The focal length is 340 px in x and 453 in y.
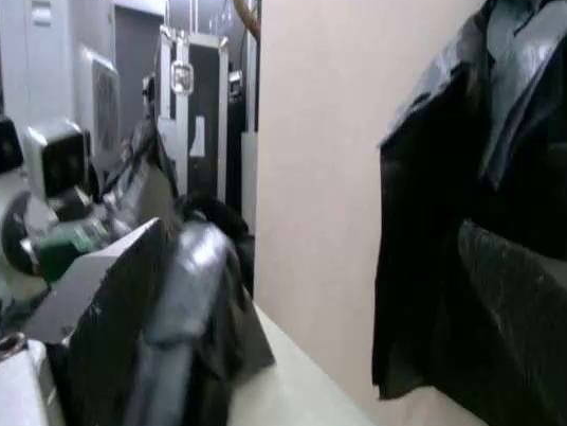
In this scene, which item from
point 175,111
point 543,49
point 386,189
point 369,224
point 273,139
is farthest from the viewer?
point 175,111

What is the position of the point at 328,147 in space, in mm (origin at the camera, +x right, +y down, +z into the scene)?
(82, -89, 640)

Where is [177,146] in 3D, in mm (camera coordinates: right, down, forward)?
(-402, -186, 1285)

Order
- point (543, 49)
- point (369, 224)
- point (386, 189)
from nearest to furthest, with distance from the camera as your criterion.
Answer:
point (543, 49) → point (386, 189) → point (369, 224)

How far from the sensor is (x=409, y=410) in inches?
19.29

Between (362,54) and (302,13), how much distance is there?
201mm

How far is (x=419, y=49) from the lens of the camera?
1.559ft

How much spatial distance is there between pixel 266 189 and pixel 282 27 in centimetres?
27.8

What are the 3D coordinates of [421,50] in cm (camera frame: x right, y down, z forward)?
(18.6, -16.5, 47.3)

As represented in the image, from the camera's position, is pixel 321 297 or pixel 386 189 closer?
pixel 386 189

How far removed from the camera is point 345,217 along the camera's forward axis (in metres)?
0.603

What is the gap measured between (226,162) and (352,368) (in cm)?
93.4

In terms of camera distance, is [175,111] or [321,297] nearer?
[321,297]

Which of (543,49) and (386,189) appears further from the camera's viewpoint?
(386,189)

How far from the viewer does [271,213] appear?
0.821 metres

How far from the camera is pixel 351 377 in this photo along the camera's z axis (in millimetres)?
586

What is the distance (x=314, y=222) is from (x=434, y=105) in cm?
36.9

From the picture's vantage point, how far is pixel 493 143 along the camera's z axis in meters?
0.289

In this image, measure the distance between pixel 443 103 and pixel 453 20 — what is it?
0.552ft

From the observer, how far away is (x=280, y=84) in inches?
30.75

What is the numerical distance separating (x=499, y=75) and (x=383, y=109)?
24.1cm

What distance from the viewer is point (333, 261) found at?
2.058ft

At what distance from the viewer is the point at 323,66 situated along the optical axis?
651 millimetres
